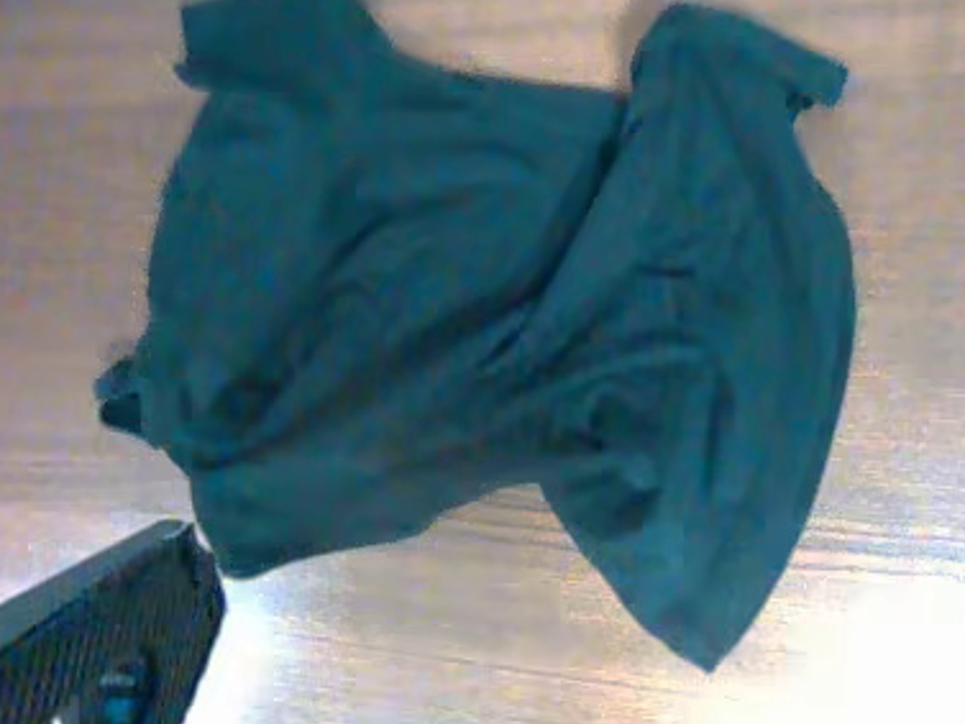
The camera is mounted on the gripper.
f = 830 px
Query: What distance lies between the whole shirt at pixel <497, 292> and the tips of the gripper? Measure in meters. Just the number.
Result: 0.402
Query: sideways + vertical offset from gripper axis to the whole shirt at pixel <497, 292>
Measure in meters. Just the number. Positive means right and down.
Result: -0.060, 0.149
